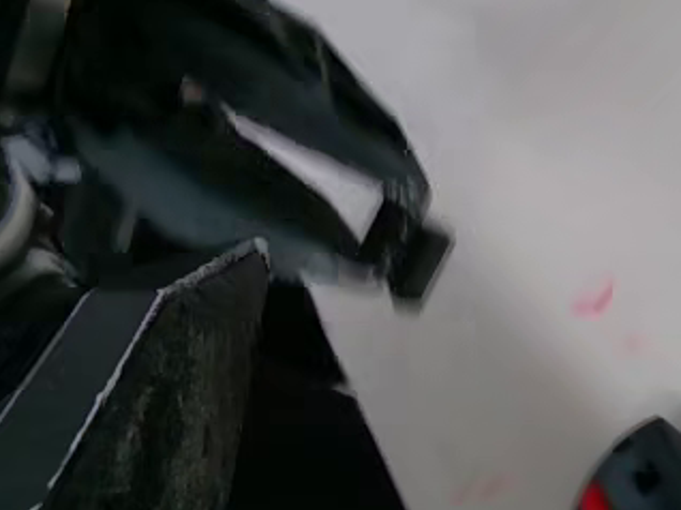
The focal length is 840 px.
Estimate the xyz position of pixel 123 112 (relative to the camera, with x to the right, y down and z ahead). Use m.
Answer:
(-0.039, -0.026, 0.160)

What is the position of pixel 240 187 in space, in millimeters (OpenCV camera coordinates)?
(-16, -12, 147)

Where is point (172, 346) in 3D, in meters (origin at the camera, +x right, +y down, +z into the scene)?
(-0.014, 0.008, 0.077)

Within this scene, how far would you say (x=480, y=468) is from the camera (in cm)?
31.6

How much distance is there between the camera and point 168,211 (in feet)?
0.512

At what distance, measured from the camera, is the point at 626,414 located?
264 millimetres

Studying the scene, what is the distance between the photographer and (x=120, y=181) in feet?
0.535

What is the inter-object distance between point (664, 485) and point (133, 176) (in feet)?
0.528

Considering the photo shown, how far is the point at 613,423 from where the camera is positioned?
10.52 inches

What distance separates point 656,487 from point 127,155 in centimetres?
16.3

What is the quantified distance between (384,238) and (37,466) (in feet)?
0.272

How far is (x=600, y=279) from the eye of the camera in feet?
0.928

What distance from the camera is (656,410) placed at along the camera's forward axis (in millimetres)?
254

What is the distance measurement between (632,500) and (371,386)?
169 millimetres

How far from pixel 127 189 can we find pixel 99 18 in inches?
1.29

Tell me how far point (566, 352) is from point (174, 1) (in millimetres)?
188

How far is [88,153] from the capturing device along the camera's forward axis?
0.547 ft

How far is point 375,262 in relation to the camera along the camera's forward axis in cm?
13.8
